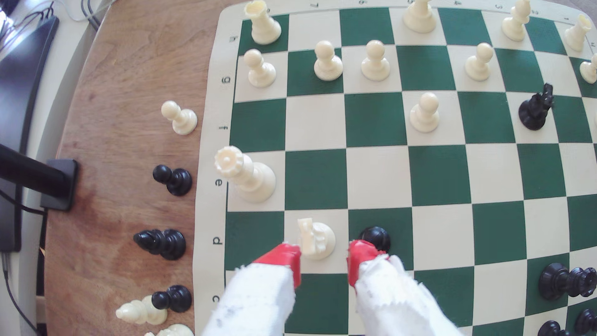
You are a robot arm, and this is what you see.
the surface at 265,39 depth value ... 25.6 cm
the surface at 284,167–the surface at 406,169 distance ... 7.3 cm
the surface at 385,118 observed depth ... 23.2 cm
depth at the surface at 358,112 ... 23.6 cm
